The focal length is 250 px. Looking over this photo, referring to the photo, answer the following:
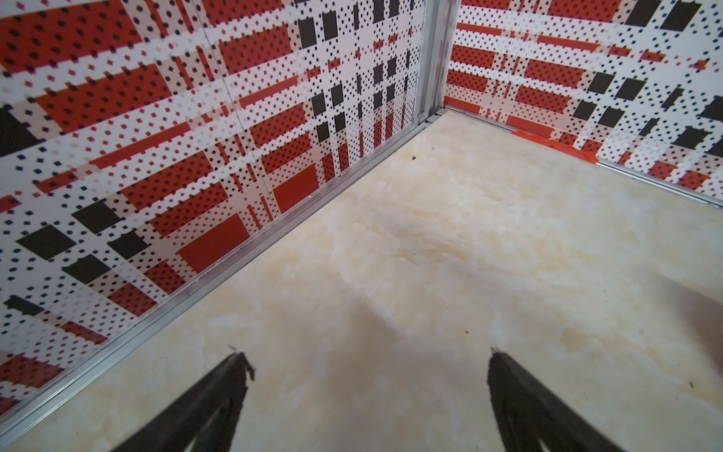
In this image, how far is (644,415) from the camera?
164mm

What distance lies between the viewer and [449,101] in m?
0.461

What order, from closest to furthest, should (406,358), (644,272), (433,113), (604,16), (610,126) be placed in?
(406,358), (644,272), (604,16), (610,126), (433,113)

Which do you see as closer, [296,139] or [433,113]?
[296,139]

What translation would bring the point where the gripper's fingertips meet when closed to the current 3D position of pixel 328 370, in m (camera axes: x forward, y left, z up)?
(0.091, 0.027, -0.048)

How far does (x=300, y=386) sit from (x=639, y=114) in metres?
0.473

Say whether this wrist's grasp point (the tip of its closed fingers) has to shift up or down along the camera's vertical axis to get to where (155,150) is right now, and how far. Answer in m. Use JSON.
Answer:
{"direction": "up", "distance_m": 0.107}

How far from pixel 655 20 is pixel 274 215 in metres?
0.473

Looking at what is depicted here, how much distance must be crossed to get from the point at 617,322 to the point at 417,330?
0.158 metres

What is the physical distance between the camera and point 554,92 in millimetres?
358

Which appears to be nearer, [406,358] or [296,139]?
[406,358]

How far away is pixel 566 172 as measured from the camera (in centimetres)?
31.4

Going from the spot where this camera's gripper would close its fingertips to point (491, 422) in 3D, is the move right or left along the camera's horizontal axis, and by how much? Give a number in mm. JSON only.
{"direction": "right", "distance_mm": 81}

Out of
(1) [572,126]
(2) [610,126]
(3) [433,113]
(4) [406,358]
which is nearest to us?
(4) [406,358]

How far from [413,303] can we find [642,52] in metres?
0.372

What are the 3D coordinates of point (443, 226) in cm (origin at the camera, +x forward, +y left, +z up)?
(26.6, -8.1, -0.3)

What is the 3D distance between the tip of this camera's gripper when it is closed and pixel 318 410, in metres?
0.105

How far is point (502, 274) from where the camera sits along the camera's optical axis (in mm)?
230

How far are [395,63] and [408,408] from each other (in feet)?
1.292

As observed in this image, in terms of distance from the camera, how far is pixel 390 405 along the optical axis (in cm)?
17.1

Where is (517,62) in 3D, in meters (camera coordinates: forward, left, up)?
(0.365, -0.216, 0.216)

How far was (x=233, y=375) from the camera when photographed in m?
0.089

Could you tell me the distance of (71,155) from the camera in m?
0.173

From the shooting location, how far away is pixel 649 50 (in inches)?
11.16

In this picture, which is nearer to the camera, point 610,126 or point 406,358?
point 406,358

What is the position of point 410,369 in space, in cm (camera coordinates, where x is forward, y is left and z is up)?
(18.4, -3.2, -9.8)

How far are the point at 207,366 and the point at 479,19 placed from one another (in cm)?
49.6
